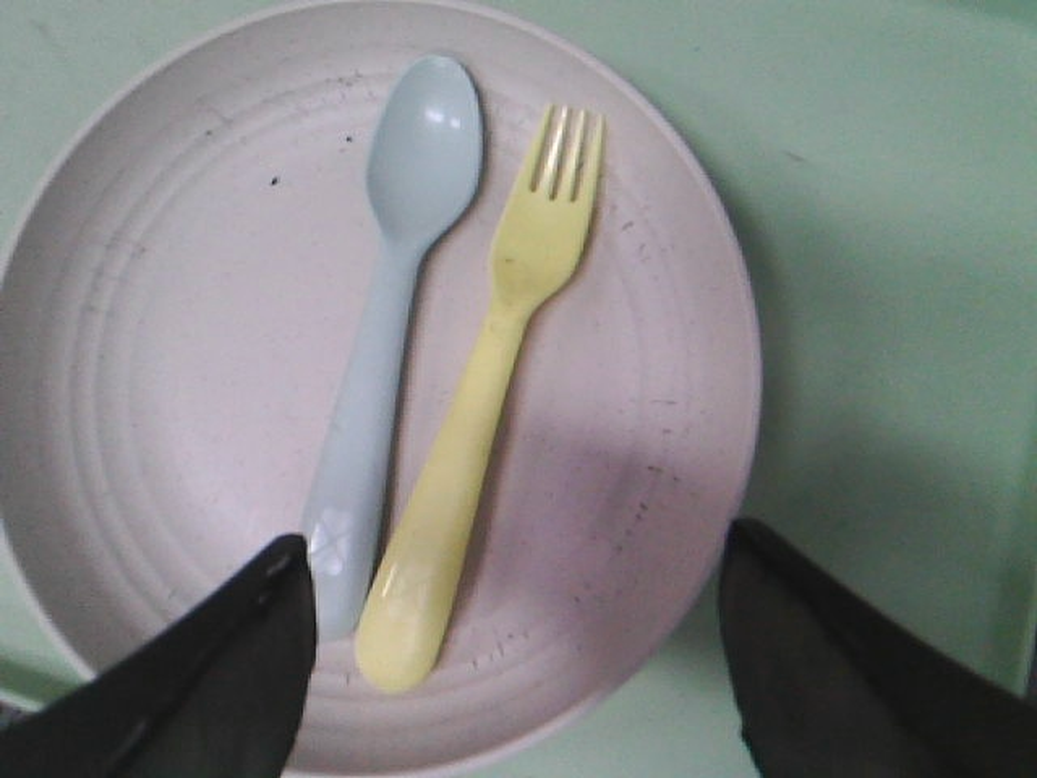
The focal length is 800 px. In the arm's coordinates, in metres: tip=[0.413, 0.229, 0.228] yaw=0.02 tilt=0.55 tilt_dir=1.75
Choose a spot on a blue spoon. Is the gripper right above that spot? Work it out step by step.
Blue spoon: pixel (391, 310)
Going straight down, the gripper lands at: (567, 556)
Offset right in the picture: about -0.046 m
Offset up in the picture: about 0.066 m
Picture right, in the arm's axes = (cos(yaw), sin(yaw)) = (cos(0.02), sin(0.02)) = (1.000, 0.020)
Picture up, in the arm's axes = (-sin(yaw), cos(yaw)) = (-0.020, 1.000)
Move = offset right * picture right + offset up * picture up = -0.046 * (1.000, 0.020) + 0.066 * (-0.020, 1.000) = (-0.047, 0.065) m
New position = tip + move = (0.413, 0.229) + (-0.047, 0.065) = (0.366, 0.294) m
Length of the move = sqrt((-0.047)^2 + 0.065^2) = 0.080 m
Lined up (within 0.02 m)? 0.080 >= 0.02, so no
